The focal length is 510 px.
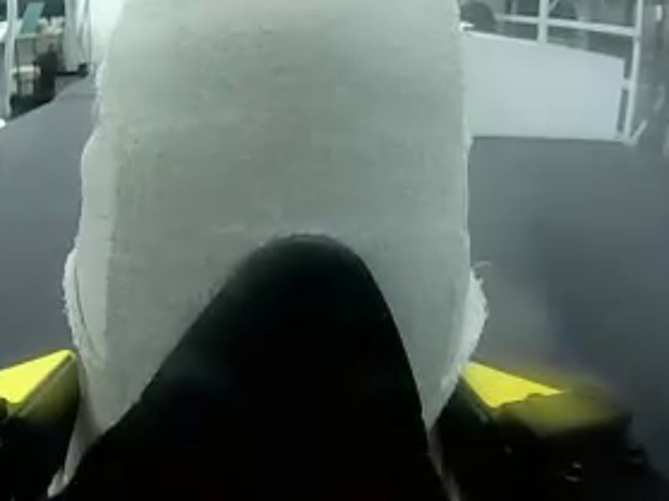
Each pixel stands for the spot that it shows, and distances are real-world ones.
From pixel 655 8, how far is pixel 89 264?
366.9cm

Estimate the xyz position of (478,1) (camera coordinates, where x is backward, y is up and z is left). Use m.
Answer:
(-4.531, 2.441, -1.532)

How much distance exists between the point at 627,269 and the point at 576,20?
4198mm

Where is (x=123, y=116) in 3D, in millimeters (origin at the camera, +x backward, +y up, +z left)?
(-69, 20, 31)

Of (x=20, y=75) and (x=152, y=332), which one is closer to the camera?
(x=152, y=332)

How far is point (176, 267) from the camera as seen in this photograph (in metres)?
0.07

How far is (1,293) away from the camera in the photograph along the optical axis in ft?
0.54

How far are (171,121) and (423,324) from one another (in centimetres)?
5.2

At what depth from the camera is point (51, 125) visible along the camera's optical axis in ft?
1.37

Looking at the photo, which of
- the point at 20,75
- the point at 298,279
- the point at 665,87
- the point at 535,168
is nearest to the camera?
the point at 298,279

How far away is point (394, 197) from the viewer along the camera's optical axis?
0.248ft

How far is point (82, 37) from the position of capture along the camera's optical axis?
10.878 ft

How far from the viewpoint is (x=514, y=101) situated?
47.8 cm

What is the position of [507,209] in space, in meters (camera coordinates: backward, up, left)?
(-0.296, 0.022, -0.106)

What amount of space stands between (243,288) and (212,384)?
1.4 cm

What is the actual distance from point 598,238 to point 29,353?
0.28 metres

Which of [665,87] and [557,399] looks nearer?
[557,399]

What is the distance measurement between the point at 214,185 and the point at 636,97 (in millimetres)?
3731

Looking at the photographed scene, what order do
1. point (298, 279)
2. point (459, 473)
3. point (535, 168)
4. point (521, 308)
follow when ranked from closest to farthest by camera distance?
point (298, 279) → point (459, 473) → point (521, 308) → point (535, 168)

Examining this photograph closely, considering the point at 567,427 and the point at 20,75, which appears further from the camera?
the point at 20,75

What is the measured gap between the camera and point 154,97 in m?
0.07

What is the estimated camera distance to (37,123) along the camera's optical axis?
0.43 meters

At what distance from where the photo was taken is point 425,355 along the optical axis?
0.288 feet
